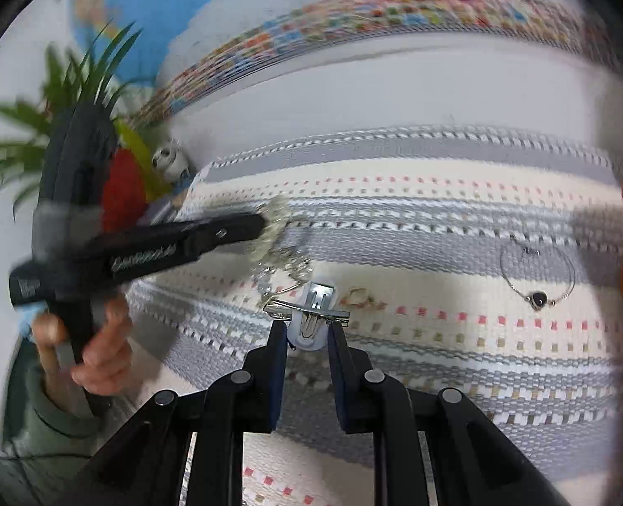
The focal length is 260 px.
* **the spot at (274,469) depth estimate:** 0.104 metres
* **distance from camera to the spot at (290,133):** 0.337 metres
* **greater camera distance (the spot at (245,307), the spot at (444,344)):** the spot at (245,307)
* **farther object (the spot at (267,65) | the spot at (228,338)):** the spot at (267,65)
